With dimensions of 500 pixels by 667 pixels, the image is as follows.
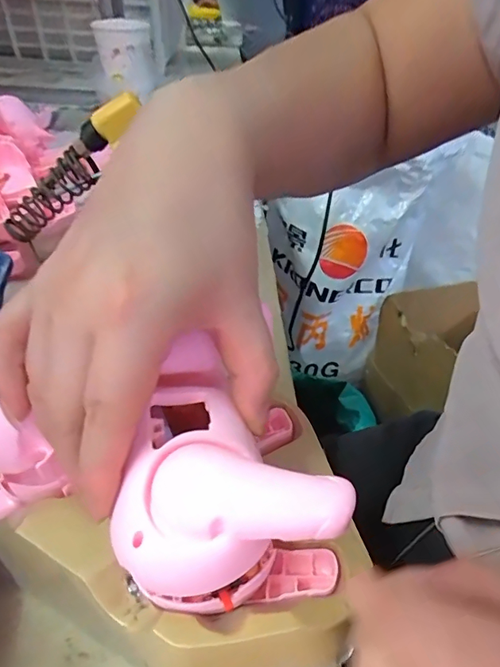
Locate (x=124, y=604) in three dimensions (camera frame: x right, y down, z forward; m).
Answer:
(-0.050, 0.107, 0.166)

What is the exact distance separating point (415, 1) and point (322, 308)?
1.870 feet

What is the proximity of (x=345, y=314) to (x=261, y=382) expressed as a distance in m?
0.738

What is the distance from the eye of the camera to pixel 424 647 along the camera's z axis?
100 millimetres

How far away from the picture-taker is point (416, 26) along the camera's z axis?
12.08 inches

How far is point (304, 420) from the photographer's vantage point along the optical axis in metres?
0.258

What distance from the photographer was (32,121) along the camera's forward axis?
701 mm

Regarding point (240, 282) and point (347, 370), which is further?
point (347, 370)

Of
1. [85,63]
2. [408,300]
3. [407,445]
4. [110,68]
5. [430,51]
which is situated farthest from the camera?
[85,63]

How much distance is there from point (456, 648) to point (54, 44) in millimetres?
1601

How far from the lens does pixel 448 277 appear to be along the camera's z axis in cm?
120.4

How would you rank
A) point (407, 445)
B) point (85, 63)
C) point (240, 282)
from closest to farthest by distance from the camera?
point (240, 282) → point (407, 445) → point (85, 63)

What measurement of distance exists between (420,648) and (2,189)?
1.793 ft

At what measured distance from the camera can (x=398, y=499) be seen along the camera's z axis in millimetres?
288

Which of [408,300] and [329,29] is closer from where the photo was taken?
[329,29]

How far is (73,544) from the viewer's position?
179 millimetres

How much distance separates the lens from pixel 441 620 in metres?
0.105

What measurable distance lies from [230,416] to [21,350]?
0.261ft

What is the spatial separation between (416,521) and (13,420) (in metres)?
0.222

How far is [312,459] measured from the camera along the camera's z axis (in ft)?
0.815

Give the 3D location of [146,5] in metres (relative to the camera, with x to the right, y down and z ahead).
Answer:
(-0.233, -0.720, 1.349)

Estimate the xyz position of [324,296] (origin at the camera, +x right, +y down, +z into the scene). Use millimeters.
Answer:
(132, -48, 848)

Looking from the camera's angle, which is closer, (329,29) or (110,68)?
(329,29)
